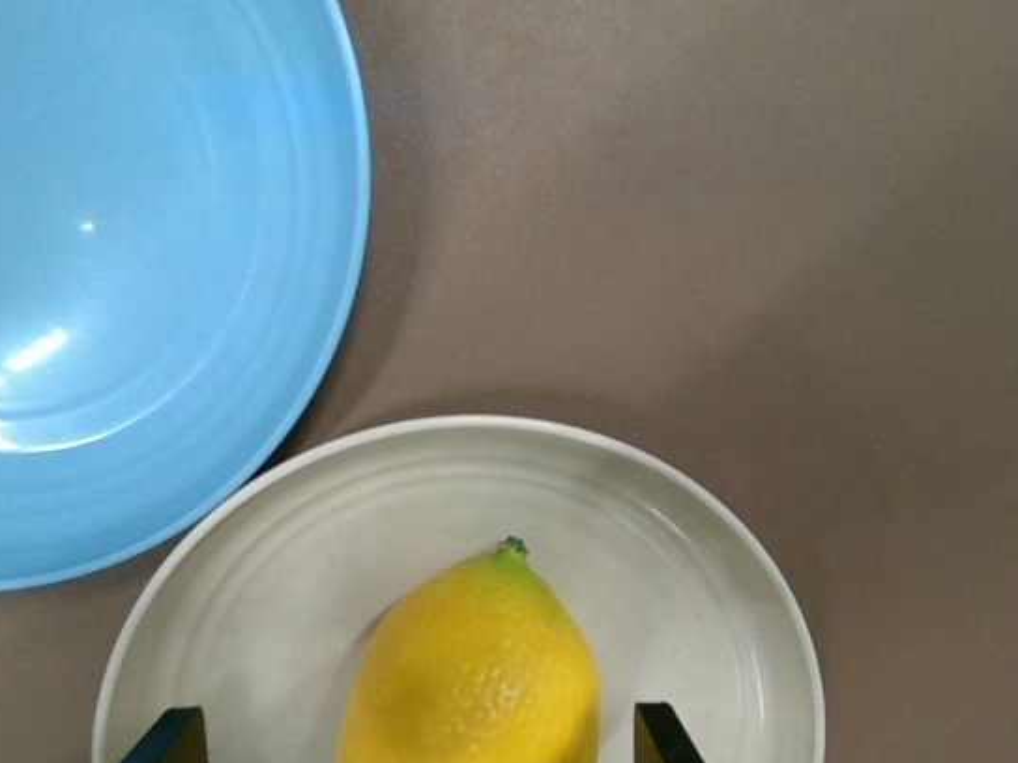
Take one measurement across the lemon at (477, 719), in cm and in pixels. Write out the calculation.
True size ≈ 6.0 cm
Endpoints: (343, 719), (599, 719)
Size in pixels = 599 - 343 = 256 px
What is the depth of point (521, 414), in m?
0.202
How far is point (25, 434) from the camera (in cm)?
18.3
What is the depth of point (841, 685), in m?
0.224
